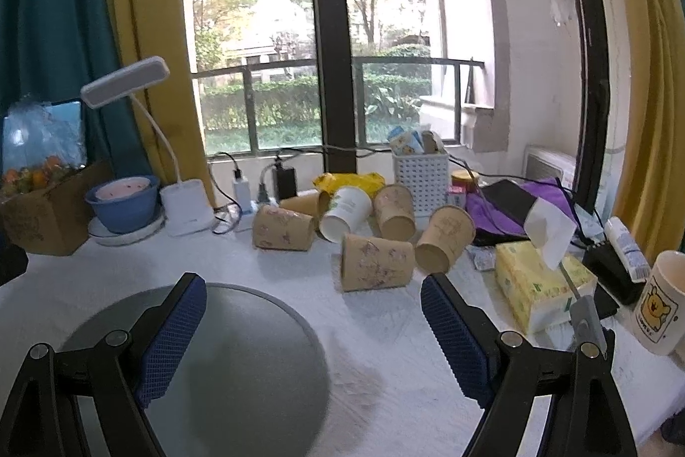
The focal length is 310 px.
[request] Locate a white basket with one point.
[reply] (x=420, y=172)
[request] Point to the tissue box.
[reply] (x=543, y=288)
